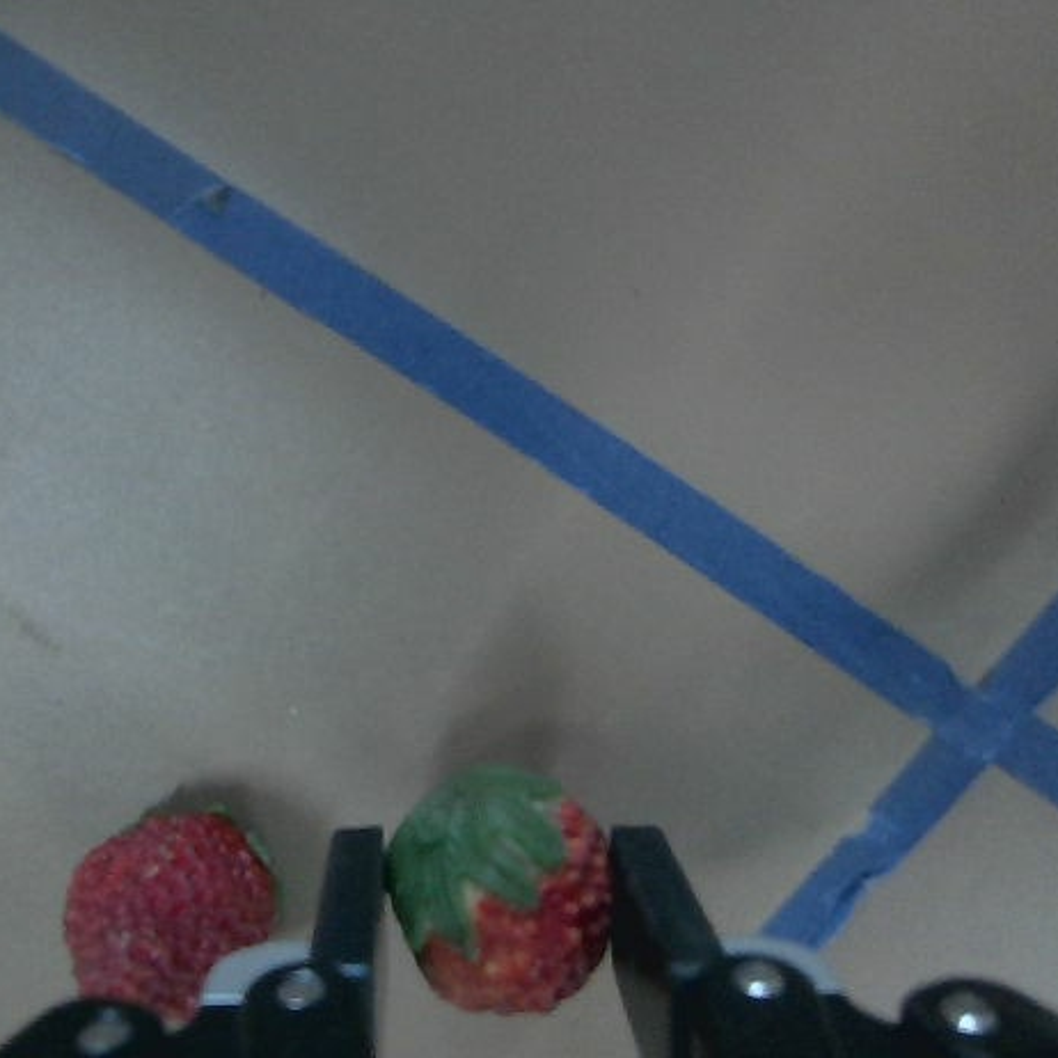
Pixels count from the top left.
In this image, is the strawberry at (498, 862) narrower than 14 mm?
No
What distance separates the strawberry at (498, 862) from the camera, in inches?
5
